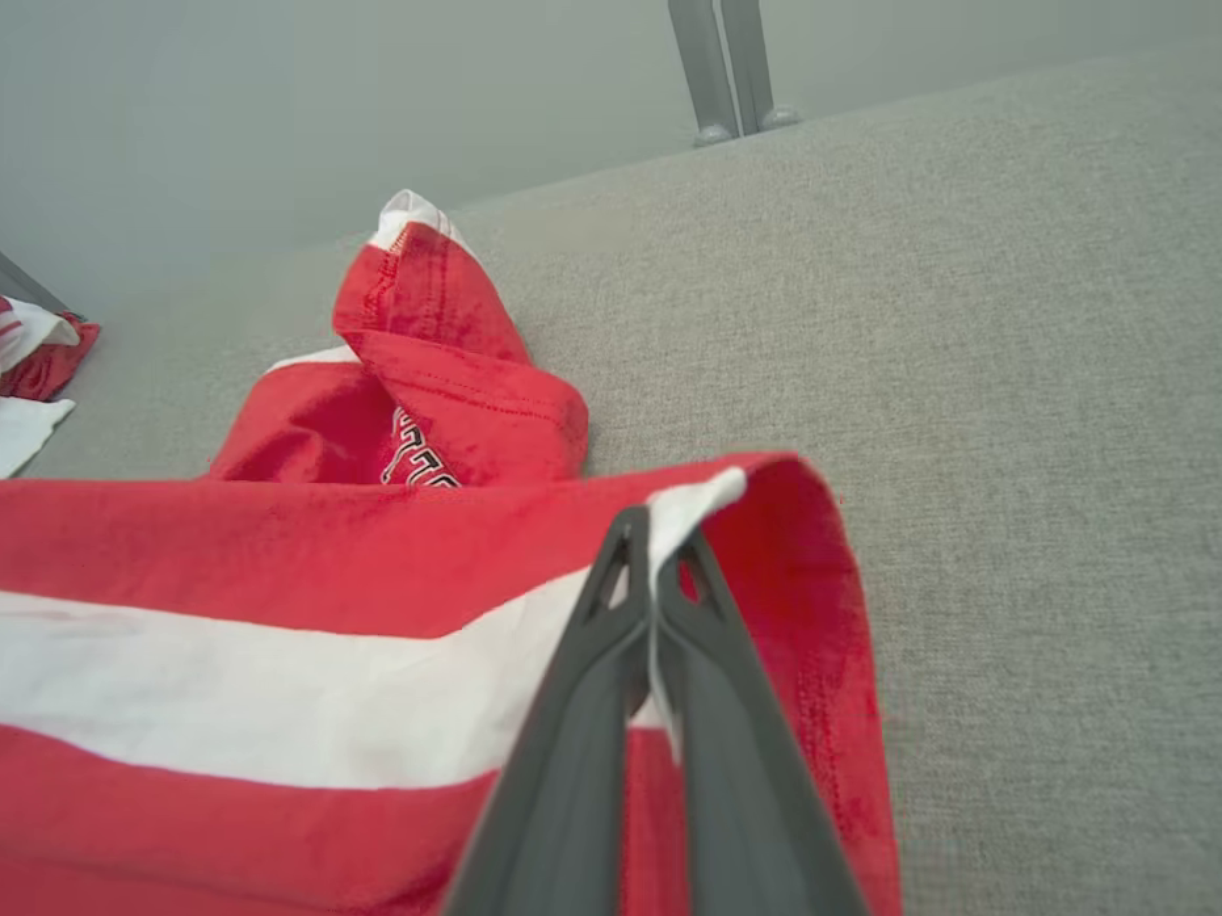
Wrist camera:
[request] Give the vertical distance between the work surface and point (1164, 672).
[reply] ~0.0cm
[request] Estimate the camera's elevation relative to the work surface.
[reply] ~17.4cm
